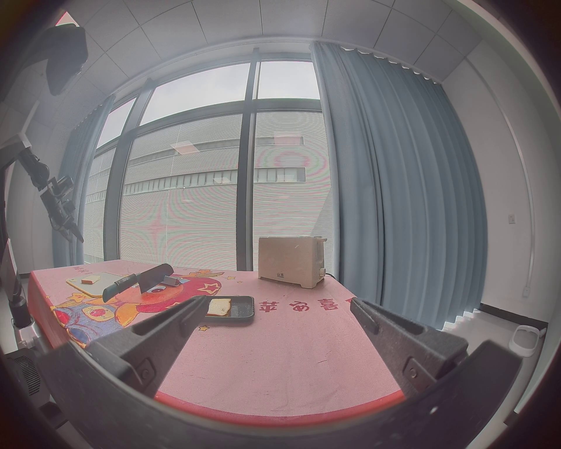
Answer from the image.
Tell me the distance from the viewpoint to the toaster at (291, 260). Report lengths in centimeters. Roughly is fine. Approximately 49cm
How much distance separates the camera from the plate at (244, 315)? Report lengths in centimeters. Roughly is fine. Approximately 28cm
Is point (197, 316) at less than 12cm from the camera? Yes
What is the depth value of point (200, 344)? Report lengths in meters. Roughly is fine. Approximately 0.18m
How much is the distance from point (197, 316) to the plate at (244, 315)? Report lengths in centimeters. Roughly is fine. Approximately 24cm
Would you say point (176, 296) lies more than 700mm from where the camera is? No
